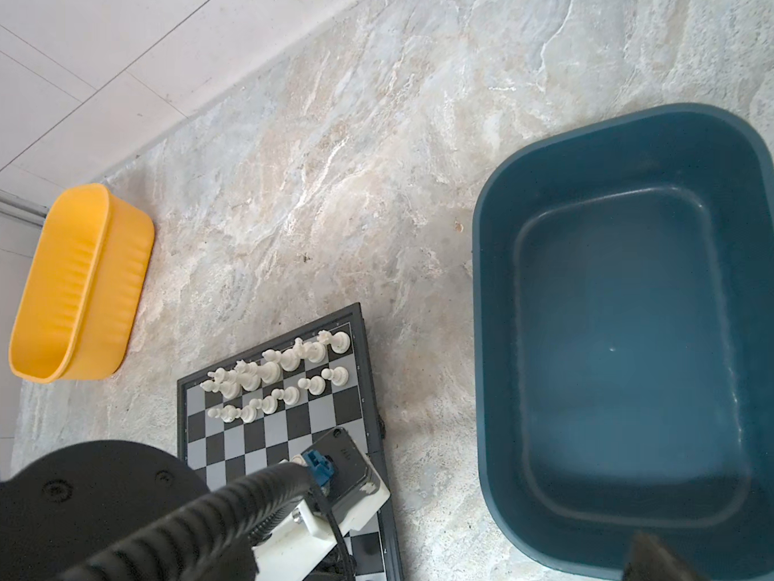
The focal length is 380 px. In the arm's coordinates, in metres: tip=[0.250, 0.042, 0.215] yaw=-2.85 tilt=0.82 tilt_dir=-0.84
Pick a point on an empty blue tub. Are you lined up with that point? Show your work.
Empty blue tub: at (621, 335)
Going straight down, the gripper lands at: (553, 483)
Offset right in the picture ~ 0.056 m
Offset up in the picture ~ 0.095 m
Picture right, in the arm's axes = (cos(yaw), sin(yaw)) = (cos(-2.85), sin(-2.85)) = (-0.958, -0.287)
Picture up, in the arm's axes = (-sin(yaw), cos(yaw)) = (0.287, -0.958)
Move = offset right * picture right + offset up * picture up = 0.056 * (-0.958, -0.287) + 0.095 * (0.287, -0.958) = (-0.026, -0.107) m
Target = tip + move = (0.250, 0.042) + (-0.026, -0.107) = (0.224, -0.065) m
Distance to move = sqrt((-0.026)**2 + (-0.107)**2) = 0.110 m
Lined up (within 0.02 m)? 0.110 >= 0.02, so no
